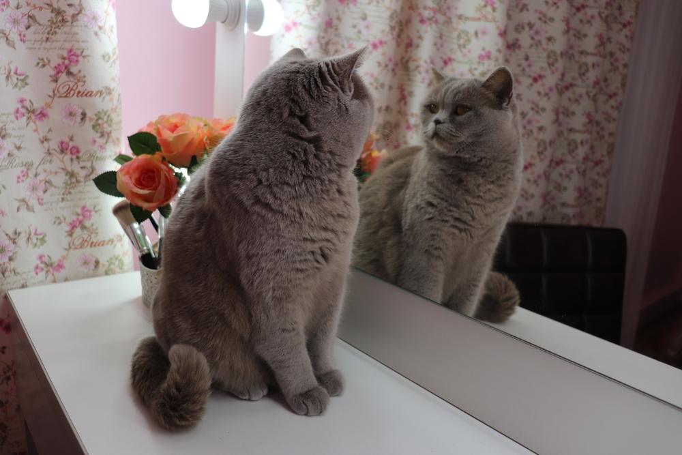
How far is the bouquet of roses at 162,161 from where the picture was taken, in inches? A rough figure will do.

Approx. 32 inches.

